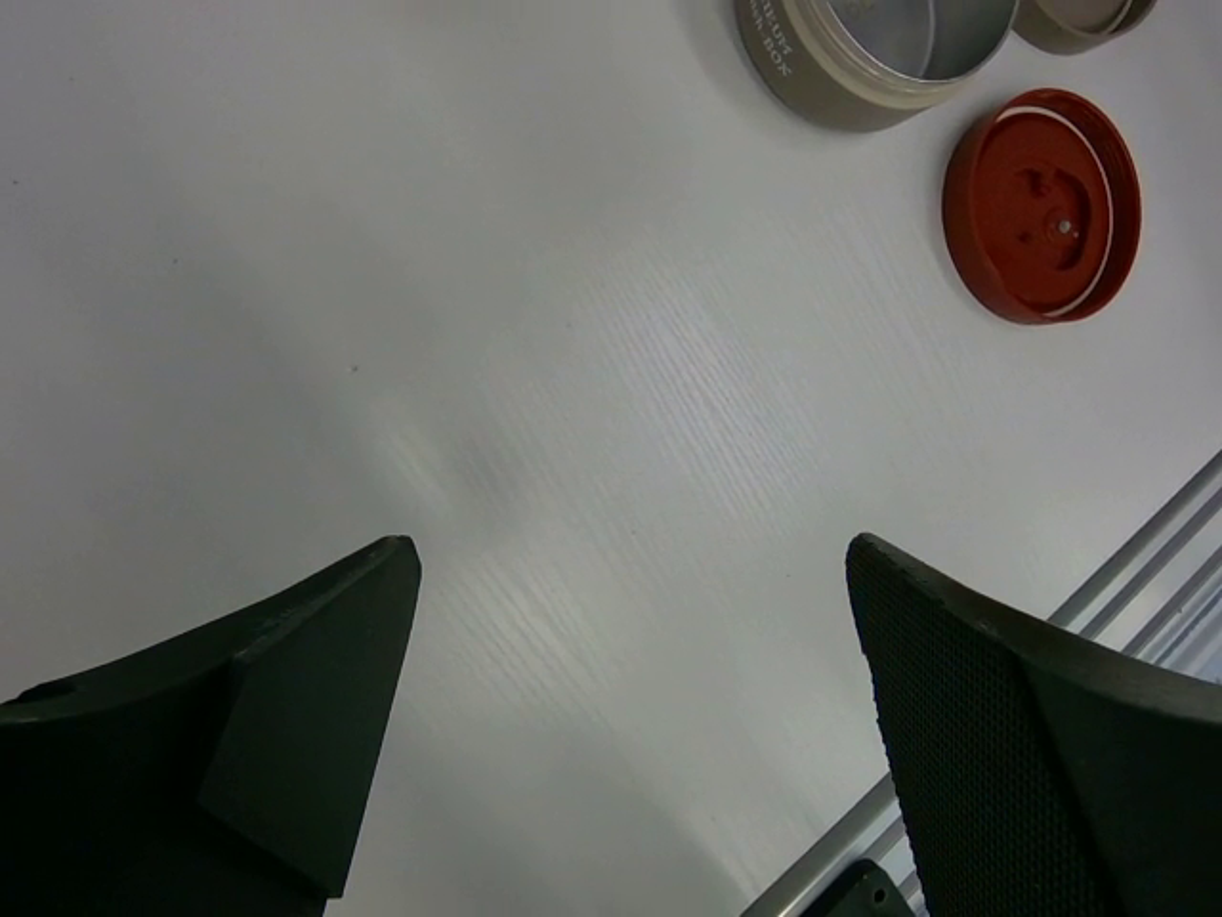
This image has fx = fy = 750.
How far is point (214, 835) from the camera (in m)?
0.080
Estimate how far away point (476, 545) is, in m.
0.298
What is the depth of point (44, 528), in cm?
24.9
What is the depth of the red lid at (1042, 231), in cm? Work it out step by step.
Real span ≈ 11.7 cm
Opposite edges: (1042, 90), (1042, 321)
Span in pixels = 321 - 90 = 231 px
Distance from the camera = focal length × real span / span in pixels = 750 × 11.7 / 231 = 38.0 cm
